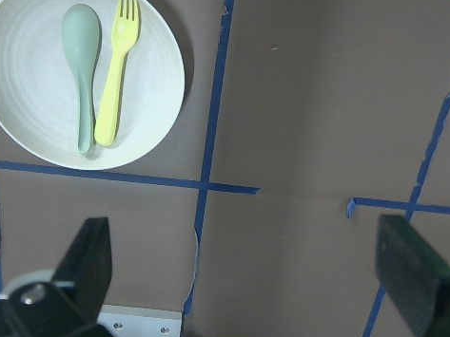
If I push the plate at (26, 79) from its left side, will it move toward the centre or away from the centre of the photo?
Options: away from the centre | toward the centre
toward the centre
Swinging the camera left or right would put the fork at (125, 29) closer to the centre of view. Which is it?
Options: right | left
left
